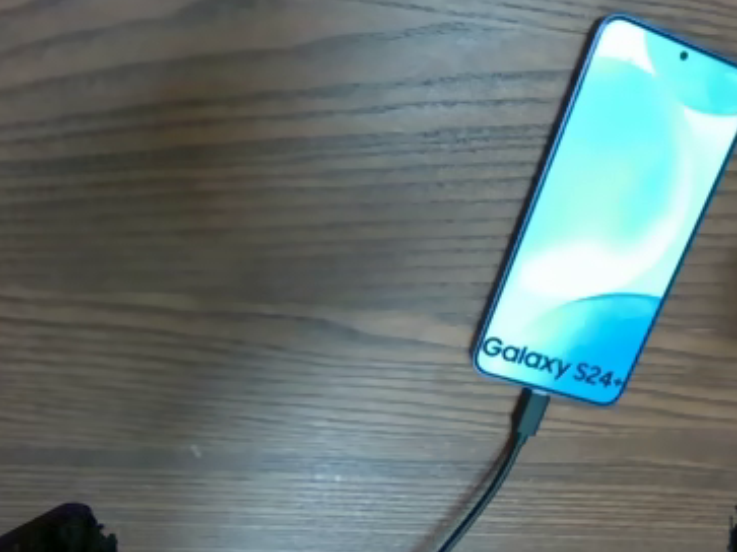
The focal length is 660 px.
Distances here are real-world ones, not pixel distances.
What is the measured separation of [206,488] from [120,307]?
94 millimetres

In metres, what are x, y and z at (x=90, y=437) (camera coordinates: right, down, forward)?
(-0.123, 0.072, 0.301)

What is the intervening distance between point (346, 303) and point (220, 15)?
12.4 centimetres

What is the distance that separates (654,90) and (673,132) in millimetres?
20

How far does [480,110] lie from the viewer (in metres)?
0.273

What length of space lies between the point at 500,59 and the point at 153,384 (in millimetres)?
203

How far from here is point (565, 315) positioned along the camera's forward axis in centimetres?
29.1

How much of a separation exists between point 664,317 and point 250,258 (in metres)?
0.193

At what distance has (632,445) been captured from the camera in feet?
1.050

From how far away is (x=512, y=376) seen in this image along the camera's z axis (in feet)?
0.977

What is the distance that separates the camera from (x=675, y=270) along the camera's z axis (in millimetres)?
287

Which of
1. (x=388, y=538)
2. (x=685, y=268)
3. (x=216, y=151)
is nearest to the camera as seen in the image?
(x=216, y=151)

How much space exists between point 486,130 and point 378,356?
10.9 centimetres

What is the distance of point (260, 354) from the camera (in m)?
0.295

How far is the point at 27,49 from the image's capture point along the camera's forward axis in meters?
0.259

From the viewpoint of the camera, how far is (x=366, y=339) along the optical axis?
11.68 inches

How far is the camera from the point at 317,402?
0.303 meters

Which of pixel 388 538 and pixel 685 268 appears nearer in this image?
pixel 685 268

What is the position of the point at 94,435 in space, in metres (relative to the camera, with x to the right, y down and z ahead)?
(-0.122, 0.071, 0.301)

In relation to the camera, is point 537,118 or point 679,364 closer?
point 537,118

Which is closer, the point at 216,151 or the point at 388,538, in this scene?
the point at 216,151

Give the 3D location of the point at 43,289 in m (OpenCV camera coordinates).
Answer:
(-0.133, 0.006, 0.282)

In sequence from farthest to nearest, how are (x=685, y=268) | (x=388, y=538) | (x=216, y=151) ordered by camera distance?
1. (x=388, y=538)
2. (x=685, y=268)
3. (x=216, y=151)
